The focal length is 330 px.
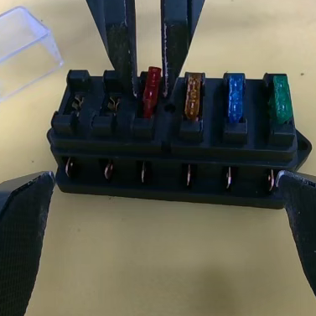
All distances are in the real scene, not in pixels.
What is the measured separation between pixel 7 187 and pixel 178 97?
0.257ft

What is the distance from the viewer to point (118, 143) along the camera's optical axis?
0.12 metres

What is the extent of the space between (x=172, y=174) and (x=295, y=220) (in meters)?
0.05

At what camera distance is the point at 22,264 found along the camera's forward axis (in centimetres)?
7.4

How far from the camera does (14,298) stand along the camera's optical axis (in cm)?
6.9

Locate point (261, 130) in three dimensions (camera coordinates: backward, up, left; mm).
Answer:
(-125, 10, -38)

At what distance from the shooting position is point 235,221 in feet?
0.43

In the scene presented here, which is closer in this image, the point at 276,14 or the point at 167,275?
the point at 167,275

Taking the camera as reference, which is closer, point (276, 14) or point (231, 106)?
point (231, 106)

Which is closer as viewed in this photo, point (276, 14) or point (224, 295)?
point (224, 295)

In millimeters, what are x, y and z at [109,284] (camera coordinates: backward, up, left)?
(-119, -46, 18)

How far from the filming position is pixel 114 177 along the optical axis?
136mm

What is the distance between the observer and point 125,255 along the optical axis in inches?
4.95

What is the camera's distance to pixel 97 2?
0.357 ft

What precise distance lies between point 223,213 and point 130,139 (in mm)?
48

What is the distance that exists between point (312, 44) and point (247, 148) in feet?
0.34

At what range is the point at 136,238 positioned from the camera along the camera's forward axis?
130 mm

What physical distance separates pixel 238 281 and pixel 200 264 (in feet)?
0.05

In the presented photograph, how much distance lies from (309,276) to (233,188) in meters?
0.05

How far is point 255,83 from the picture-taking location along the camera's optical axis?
0.453ft

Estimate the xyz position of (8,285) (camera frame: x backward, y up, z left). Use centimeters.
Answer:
(-6.7, -2.7, 3.1)
